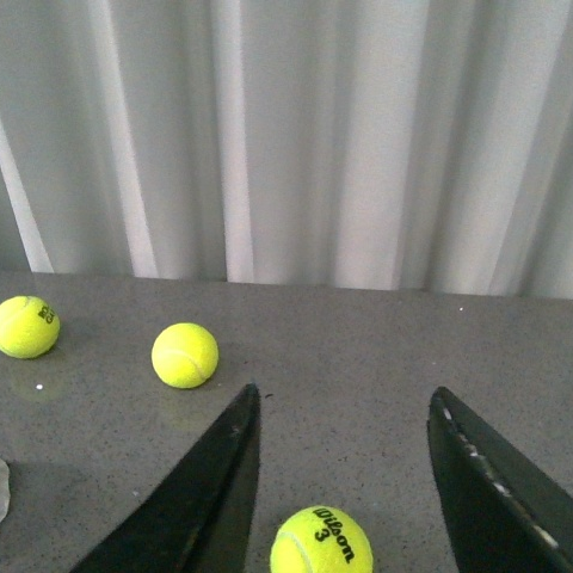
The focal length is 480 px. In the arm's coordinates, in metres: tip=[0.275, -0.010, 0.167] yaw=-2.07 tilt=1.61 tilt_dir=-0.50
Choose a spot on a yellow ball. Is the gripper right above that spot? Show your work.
Yellow ball: pixel (184, 352)
Where the gripper would land: below the picture
Error right in the picture ≈ -0.124 m
Error up in the picture ≈ 0.311 m
Picture right, in the arm's axes = (cos(yaw), sin(yaw)) = (cos(-2.07), sin(-2.07)) = (-0.479, -0.878)
Picture up, in the arm's axes = (-sin(yaw), cos(yaw)) = (0.878, -0.479)
Move = error right × picture right + error up × picture up = -0.124 × (-0.479, -0.878) + 0.311 × (0.878, -0.479) = (0.332, -0.040) m
Target = tip + move = (0.275, -0.010) + (0.332, -0.040) = (0.607, -0.050) m
Distance to move = √(0.332² + (-0.040)²) = 0.334 m
Lined up (within 0.02 m)? 0.334 ≥ 0.02, so no
